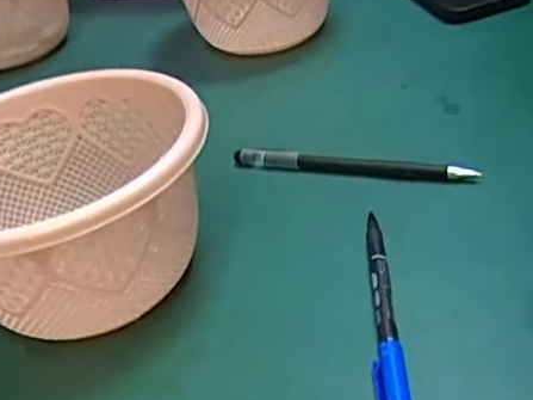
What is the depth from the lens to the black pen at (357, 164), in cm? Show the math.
Edges: (232, 156), (481, 176)
True span across the line of sight ~ 15.3 cm
Span in pixels = sqrt((481 - 232)**2 + (176 - 156)**2) = 250 px
Focal length ~ 750 px
Depth = focal length * true span / span in pixels = 750 * 15.3 / 250 = 45.9 cm
